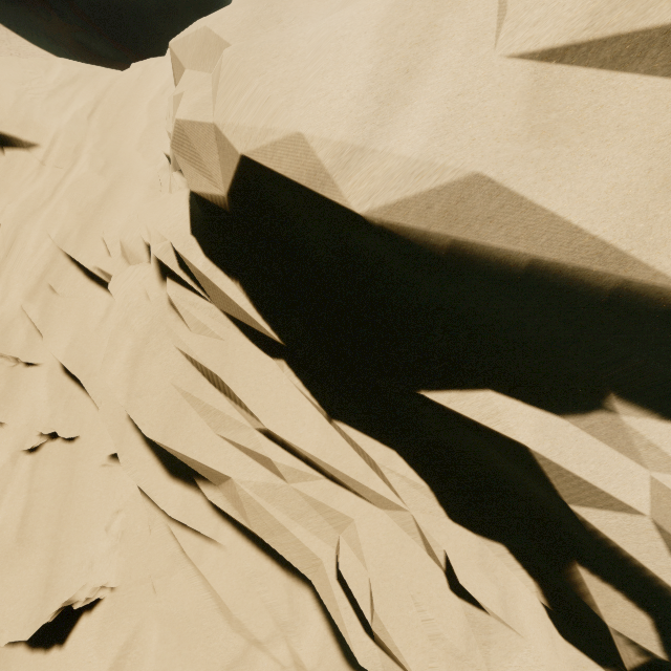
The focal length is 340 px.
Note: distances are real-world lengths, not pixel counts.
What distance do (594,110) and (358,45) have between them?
178cm

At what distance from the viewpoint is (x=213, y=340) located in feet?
16.4

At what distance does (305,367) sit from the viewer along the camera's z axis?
459cm

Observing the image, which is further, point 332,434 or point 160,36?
point 160,36

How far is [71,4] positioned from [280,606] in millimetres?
48506

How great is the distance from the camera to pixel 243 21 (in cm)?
383

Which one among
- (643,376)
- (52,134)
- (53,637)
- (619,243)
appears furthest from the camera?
(52,134)

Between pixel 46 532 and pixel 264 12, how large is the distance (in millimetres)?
9642

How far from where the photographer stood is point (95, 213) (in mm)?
9492

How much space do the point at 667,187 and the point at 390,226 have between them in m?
1.63

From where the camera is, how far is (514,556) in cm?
407

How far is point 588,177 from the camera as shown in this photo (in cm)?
202

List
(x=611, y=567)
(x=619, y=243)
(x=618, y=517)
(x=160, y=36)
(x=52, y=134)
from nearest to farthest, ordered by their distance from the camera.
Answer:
(x=619, y=243) → (x=618, y=517) → (x=611, y=567) → (x=52, y=134) → (x=160, y=36)

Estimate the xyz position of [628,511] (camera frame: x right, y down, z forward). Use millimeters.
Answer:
(2506, 1502, 2869)

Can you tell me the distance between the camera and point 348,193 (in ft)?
8.27

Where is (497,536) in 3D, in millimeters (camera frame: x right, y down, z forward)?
(1993, 2471, 4129)

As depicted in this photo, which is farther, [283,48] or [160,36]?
[160,36]

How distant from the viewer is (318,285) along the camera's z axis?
365 centimetres

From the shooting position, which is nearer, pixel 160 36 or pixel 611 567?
pixel 611 567

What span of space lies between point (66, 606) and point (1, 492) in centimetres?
284

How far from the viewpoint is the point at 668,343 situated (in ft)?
7.46

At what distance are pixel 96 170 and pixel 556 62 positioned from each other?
12.3m

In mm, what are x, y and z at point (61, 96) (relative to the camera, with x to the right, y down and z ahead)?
(-9921, -8631, 12141)
